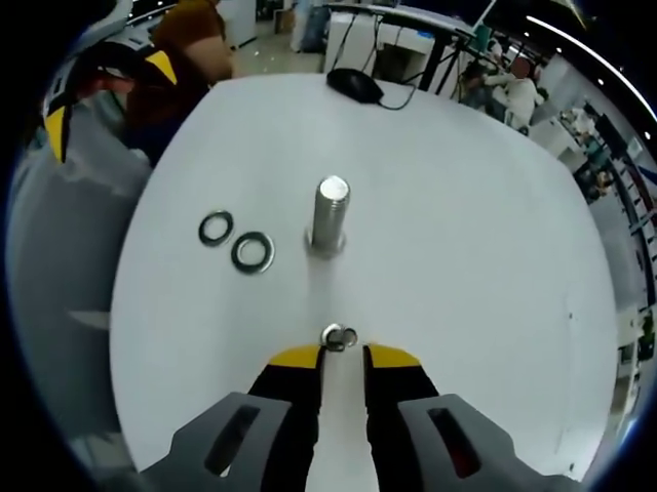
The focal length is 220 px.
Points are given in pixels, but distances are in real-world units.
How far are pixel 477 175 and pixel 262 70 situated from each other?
10.292 feet

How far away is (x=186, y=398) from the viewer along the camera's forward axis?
11.0 centimetres

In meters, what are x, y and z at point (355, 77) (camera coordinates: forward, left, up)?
(0.268, -0.031, 0.280)

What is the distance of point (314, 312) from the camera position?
0.505ft

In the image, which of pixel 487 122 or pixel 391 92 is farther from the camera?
pixel 487 122

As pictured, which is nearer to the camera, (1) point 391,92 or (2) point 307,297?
(2) point 307,297

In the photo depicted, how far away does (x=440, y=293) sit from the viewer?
0.171 m

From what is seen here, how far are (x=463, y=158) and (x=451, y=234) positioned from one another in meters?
0.150

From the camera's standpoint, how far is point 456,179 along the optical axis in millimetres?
234

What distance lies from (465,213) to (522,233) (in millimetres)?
112

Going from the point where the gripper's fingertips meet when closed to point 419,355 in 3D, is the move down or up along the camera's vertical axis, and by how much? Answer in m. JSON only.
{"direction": "down", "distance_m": 0.021}

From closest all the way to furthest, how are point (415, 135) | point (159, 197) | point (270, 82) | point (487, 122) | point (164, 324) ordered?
1. point (164, 324)
2. point (159, 197)
3. point (415, 135)
4. point (270, 82)
5. point (487, 122)

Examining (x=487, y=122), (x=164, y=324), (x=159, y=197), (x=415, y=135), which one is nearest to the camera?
(x=164, y=324)

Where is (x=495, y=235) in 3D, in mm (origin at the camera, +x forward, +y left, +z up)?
(207, -188, 18)

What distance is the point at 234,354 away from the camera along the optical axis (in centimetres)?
13.3

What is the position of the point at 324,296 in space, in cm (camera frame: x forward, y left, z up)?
(16.0, 0.9, -3.5)

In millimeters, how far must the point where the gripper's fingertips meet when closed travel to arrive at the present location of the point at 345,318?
32

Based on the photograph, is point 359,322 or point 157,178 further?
point 157,178

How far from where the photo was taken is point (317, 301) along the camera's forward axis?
0.157 metres

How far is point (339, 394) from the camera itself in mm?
131

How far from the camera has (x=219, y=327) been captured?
5.48 inches

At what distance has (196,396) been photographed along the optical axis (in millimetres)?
113

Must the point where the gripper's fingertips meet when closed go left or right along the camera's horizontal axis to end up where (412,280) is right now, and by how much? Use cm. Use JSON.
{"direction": "right", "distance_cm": 5.9}

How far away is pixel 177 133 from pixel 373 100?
30.4cm

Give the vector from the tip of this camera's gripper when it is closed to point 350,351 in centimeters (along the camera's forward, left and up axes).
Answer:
(2.0, -0.6, -1.1)

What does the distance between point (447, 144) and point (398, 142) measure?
9.0cm

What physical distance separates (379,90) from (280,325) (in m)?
0.354
